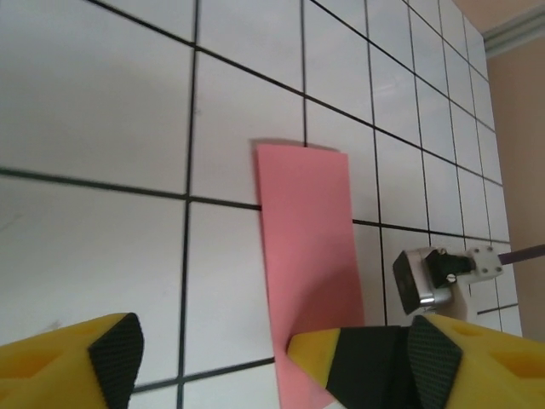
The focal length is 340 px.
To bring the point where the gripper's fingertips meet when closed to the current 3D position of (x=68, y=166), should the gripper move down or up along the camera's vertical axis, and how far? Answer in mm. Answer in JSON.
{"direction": "up", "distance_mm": 53}

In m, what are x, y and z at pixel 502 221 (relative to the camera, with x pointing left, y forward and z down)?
(-0.392, 0.564, 0.026)

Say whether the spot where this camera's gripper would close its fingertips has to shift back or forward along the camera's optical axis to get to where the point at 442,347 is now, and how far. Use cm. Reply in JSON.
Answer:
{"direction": "back", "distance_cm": 1.7}

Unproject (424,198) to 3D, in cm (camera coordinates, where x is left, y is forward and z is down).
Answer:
(-17.9, 39.1, -0.9)

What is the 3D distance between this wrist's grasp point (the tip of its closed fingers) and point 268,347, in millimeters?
138

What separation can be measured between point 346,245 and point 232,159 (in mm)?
126

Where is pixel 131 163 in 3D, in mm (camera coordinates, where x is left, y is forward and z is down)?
(75, 180, -23)

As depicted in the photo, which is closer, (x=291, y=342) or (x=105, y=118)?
(x=105, y=118)

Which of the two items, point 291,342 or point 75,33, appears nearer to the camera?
point 75,33

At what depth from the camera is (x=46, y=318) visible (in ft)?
0.48

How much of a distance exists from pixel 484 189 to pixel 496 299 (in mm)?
167

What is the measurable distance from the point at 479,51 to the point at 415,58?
0.28m

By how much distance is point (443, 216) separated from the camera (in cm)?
41.6

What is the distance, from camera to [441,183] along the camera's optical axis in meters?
0.43

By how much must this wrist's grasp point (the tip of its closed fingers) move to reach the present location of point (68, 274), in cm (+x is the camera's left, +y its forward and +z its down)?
(9.5, 6.0, -0.3)

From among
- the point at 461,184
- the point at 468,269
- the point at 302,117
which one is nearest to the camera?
the point at 468,269

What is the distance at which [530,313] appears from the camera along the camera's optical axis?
590 millimetres

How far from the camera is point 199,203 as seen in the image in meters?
0.20

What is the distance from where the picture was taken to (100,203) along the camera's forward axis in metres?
0.17

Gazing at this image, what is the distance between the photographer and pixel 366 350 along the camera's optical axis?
0.646 ft

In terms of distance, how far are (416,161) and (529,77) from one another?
0.46 m

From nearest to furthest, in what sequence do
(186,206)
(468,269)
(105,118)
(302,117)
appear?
(105,118) → (186,206) → (468,269) → (302,117)

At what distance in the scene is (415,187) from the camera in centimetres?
37.9

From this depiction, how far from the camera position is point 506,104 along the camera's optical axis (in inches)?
26.35

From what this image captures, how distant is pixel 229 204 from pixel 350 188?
0.13 m

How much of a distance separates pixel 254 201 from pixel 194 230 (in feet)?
0.16

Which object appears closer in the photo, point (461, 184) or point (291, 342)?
point (291, 342)
